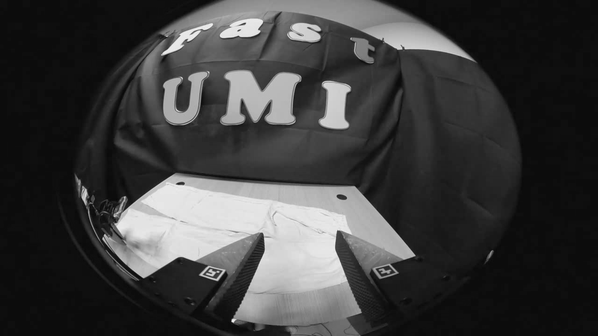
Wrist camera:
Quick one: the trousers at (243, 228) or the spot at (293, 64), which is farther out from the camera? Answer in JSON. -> {"answer": "spot at (293, 64)"}
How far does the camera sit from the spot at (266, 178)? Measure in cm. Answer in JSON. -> {"answer_cm": 76.4}
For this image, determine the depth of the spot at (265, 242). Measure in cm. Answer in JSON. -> {"answer_cm": 38.0}
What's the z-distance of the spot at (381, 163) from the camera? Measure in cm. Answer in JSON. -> {"answer_cm": 84.6}
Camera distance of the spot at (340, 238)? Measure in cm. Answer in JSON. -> {"answer_cm": 14.5}
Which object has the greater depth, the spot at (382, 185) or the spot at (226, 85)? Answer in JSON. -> {"answer": "spot at (382, 185)"}
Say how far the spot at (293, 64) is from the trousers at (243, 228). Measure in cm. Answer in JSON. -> {"answer_cm": 82.8}
